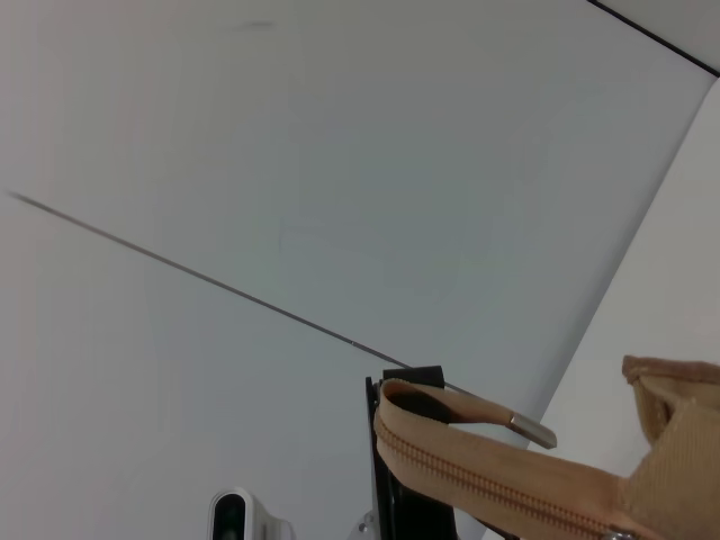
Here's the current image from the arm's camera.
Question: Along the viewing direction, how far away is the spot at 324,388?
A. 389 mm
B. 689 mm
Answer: B

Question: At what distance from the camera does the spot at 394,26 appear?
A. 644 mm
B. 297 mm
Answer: A

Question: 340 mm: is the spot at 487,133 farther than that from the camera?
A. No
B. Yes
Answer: B

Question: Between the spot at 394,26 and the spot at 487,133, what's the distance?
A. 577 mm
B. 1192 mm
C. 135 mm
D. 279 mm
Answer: C

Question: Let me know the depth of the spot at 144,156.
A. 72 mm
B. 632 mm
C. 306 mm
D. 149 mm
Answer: B

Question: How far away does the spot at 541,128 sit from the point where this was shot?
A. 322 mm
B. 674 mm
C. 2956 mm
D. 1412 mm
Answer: B

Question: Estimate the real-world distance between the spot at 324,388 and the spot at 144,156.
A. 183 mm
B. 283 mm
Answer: B

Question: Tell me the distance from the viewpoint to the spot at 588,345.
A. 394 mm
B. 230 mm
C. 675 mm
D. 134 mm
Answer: C

